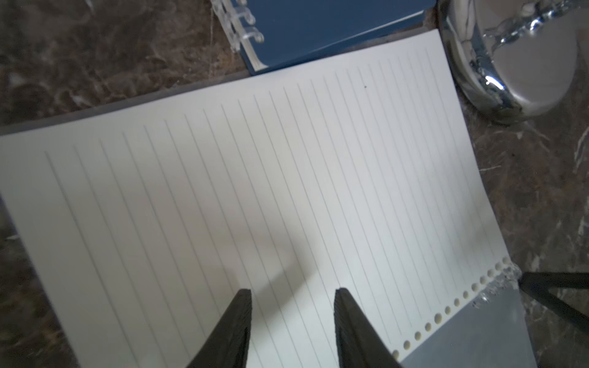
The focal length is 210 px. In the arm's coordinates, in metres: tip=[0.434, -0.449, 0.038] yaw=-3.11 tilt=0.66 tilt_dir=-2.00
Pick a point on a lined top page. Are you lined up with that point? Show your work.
Lined top page: pixel (255, 178)
Spot straight below the gripper: (281, 285)
Gap right in the image ≈ -0.015 m
Gap up in the image ≈ 0.055 m
Image right, in the arm's axes = (cos(yaw), sin(yaw)) = (cos(-3.11), sin(-3.11)) = (-1.000, -0.032)
Image up, in the arm's axes = (-sin(yaw), cos(yaw)) = (0.032, -1.000)
Move = gap right × image right + gap up × image up = -0.015 × (-1.000, -0.032) + 0.055 × (0.032, -1.000) = (0.017, -0.055) m
Target = tip + move = (0.434, -0.449) + (0.017, -0.055) = (0.451, -0.504) m
Length of the move = √(0.017² + (-0.055)²) = 0.058 m
Lined up (within 0.02 m)? 0.058 ≥ 0.02, so no
